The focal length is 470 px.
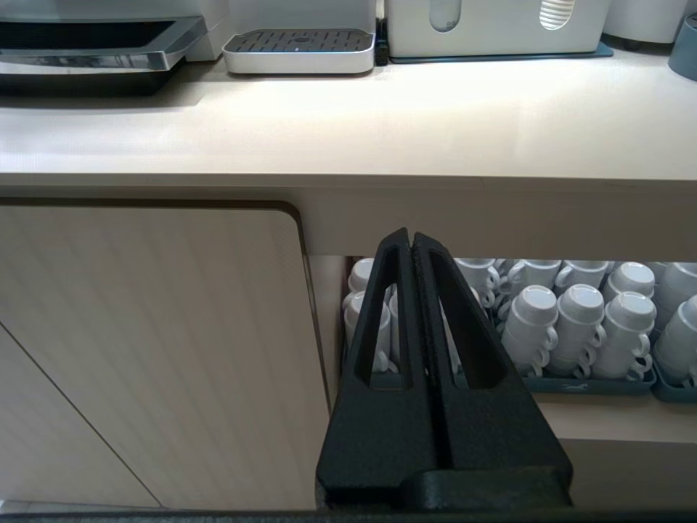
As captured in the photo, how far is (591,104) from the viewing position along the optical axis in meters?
0.515

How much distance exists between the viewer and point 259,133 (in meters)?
0.495

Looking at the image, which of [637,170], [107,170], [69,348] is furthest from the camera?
[69,348]

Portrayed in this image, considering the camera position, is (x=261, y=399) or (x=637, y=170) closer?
(x=637, y=170)

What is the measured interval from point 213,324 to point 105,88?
1.019 ft

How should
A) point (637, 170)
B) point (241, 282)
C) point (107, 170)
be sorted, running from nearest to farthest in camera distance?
point (637, 170) < point (107, 170) < point (241, 282)

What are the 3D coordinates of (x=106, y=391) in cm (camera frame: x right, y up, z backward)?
(-36.3, -19.5, -72.4)

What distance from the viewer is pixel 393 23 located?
59.9 cm

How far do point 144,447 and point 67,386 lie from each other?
0.197m

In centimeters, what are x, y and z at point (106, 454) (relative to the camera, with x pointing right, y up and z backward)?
(-44.8, -35.7, -89.1)

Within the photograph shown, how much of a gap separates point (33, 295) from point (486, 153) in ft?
1.785

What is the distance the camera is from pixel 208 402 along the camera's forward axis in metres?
0.723

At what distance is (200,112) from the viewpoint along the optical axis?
0.542 metres

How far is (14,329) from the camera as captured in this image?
63.6 centimetres

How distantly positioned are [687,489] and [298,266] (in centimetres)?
87.3

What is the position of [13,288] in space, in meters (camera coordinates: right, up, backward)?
(-0.396, -0.032, -0.577)

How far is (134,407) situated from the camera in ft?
2.470

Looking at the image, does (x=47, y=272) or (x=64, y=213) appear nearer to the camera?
(x=64, y=213)

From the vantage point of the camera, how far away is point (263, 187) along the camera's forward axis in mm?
452

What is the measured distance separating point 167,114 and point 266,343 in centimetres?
29.5

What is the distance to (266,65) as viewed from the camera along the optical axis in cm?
60.1

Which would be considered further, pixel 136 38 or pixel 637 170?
pixel 136 38

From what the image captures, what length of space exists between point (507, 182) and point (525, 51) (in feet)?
1.002
